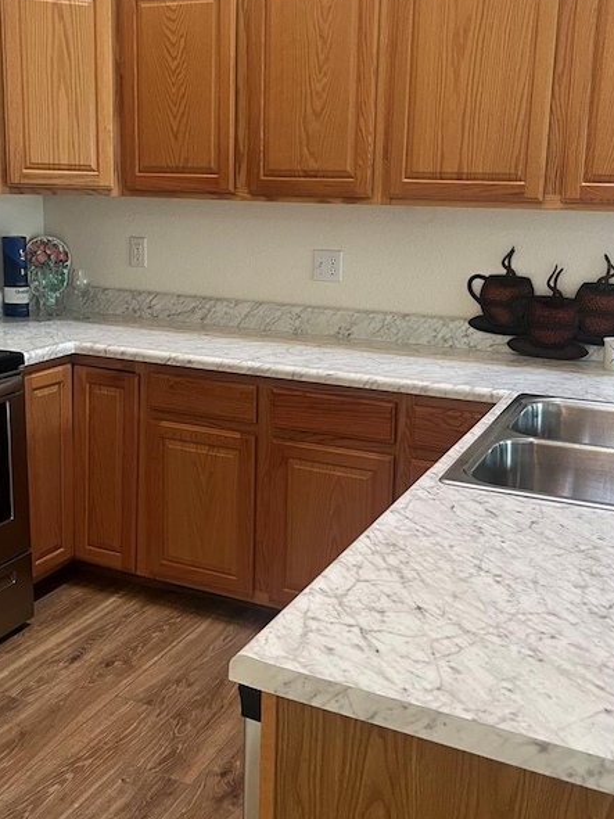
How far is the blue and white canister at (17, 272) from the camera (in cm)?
330.7
